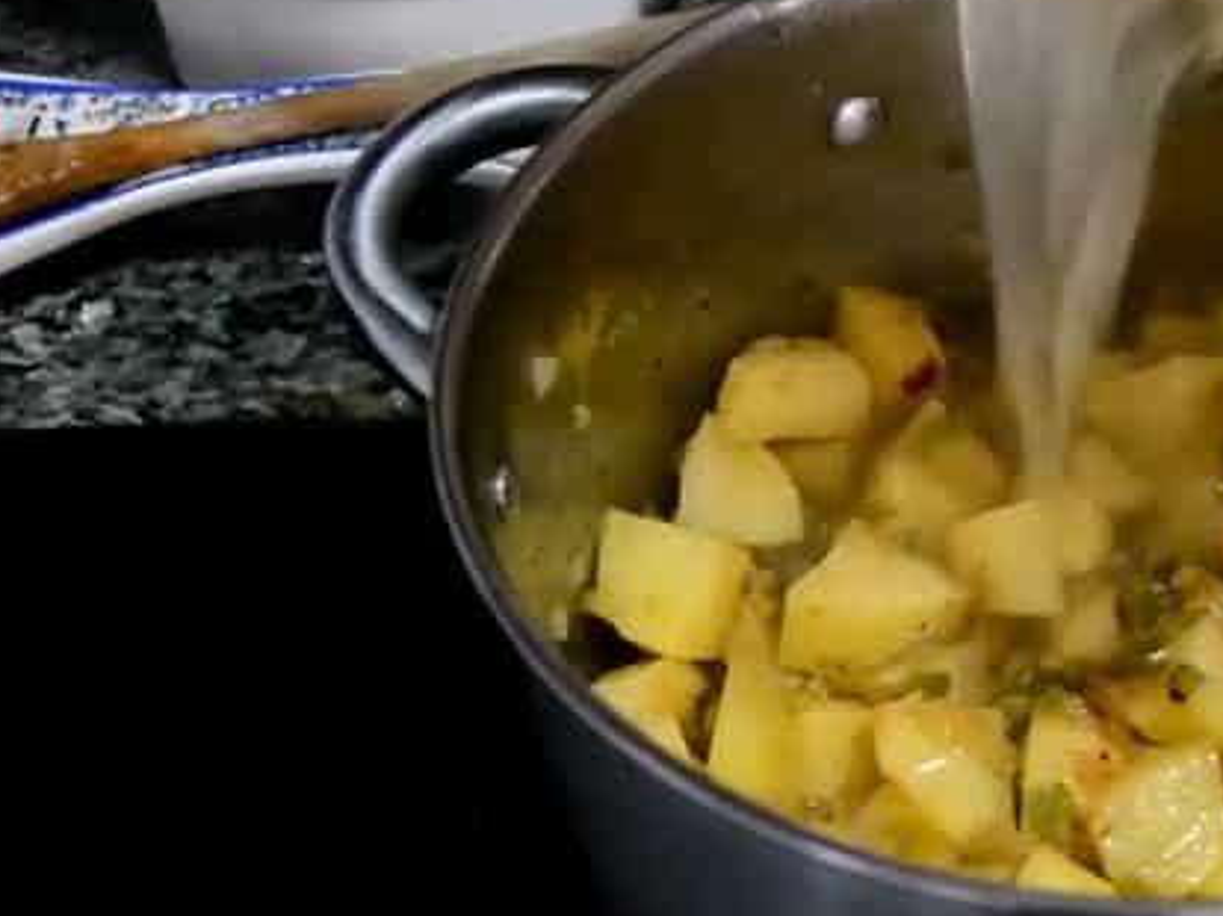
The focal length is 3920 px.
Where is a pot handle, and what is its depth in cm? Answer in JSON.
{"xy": [420, 169], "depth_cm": 63.2}
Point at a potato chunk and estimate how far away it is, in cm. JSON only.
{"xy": [754, 722], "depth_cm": 65.1}
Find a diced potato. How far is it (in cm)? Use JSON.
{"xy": [1221, 689], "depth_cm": 64.9}
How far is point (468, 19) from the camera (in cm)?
76.5
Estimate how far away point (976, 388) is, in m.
0.736
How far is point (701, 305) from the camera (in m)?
0.707
